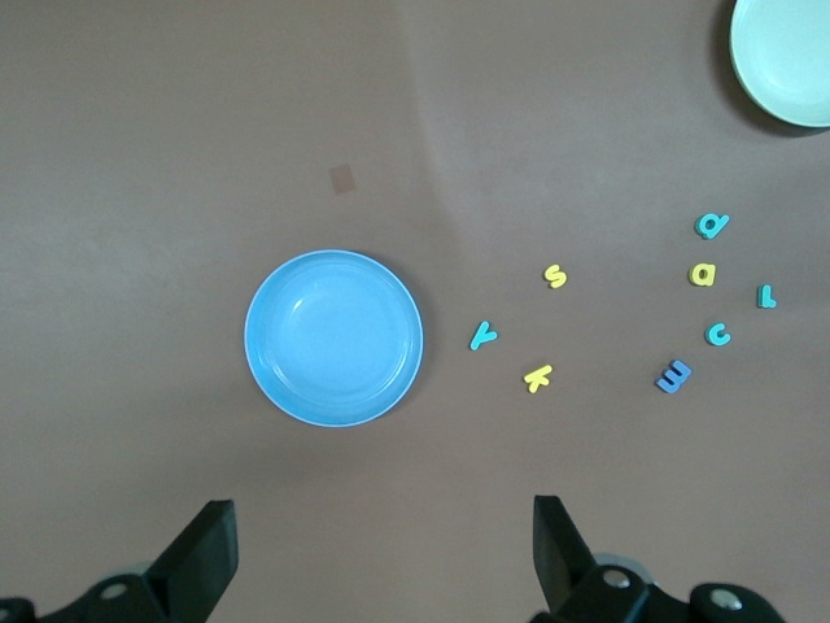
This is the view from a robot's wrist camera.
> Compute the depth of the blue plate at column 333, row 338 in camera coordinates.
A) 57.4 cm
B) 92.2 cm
A)
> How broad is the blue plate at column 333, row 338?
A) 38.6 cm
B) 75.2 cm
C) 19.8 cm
C)
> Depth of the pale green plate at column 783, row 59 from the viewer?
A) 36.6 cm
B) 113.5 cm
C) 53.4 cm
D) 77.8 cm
C)
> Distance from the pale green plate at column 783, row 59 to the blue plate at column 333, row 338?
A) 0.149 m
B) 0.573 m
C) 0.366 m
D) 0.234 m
B)
